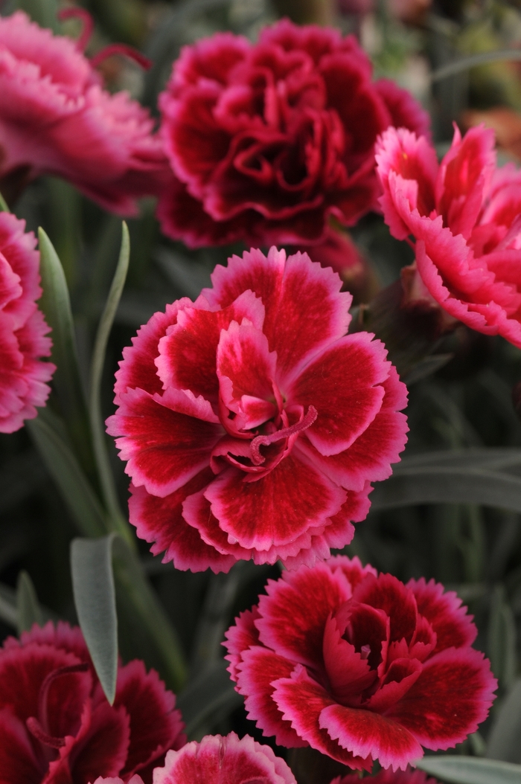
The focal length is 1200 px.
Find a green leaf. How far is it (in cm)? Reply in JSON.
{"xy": [96, 390], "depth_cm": 20.9}
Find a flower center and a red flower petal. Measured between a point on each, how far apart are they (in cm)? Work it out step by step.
Flower center: at (280, 435), depth ≈ 15.7 cm
Red flower petal: at (286, 303), depth ≈ 17.0 cm
Offset across the image ≈ 1.8 cm
Depth offset = 17.0 - 15.7 = 1.3 cm
Straight-line distance = √(offset across the image² + depth offset²) = √(1.8² + 1.3²) = 2.2 cm
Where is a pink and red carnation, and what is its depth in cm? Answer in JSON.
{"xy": [256, 417], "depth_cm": 16.6}
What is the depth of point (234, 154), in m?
0.232
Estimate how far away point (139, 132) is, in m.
0.231
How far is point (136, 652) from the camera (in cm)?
22.6
